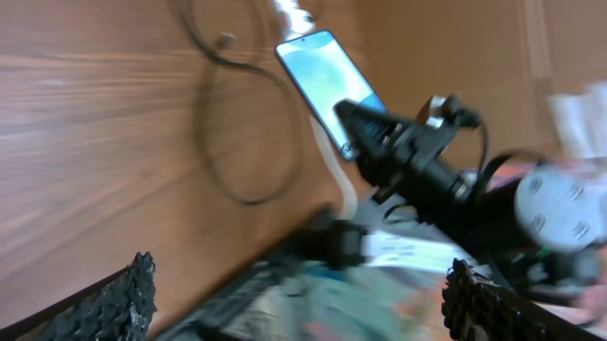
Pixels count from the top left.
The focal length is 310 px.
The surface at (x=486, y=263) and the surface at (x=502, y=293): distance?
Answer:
approximately 23.9 cm
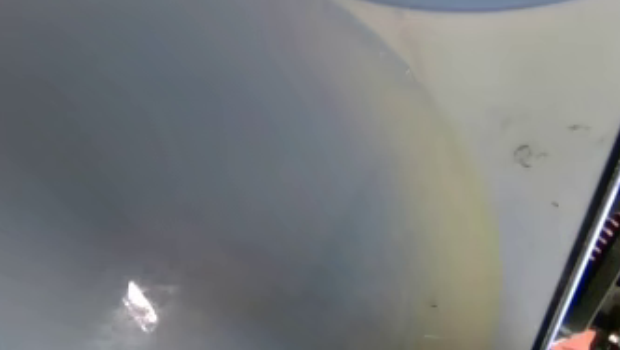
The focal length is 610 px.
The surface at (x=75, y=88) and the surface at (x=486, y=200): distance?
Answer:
approximately 4.7 cm
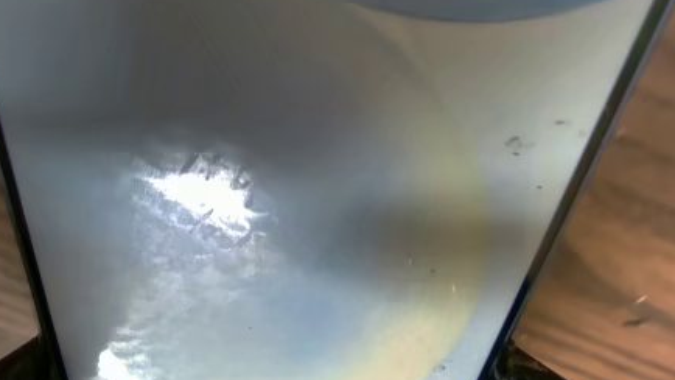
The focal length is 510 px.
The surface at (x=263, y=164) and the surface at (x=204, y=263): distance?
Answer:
approximately 1.9 cm
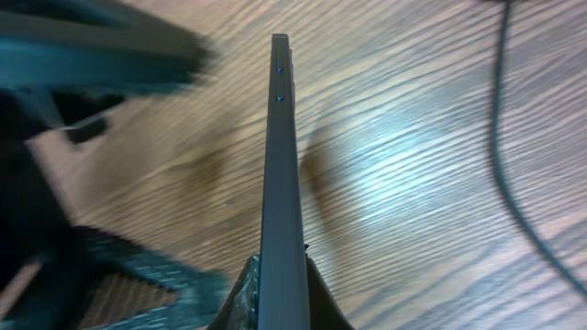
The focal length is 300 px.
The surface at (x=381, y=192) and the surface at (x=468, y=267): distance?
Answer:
approximately 7.1 cm
